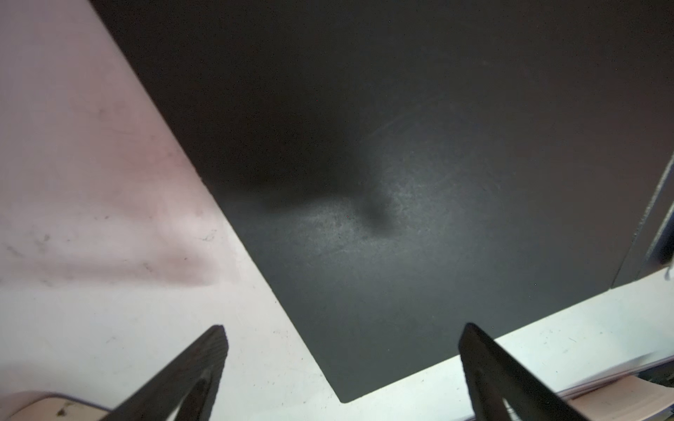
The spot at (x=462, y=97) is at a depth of 4in.
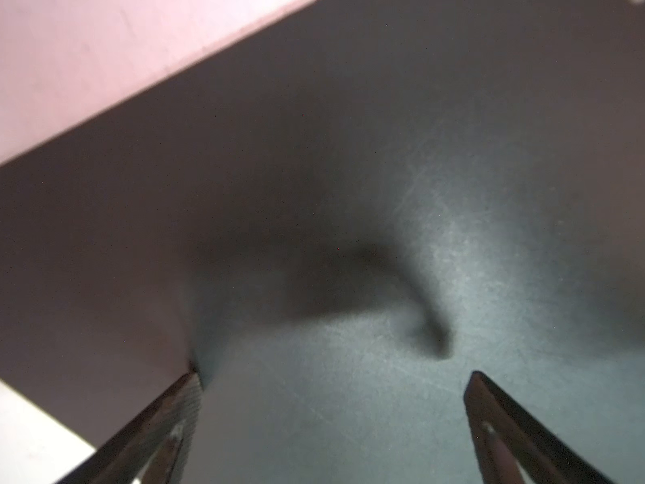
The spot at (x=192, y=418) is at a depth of 4in.
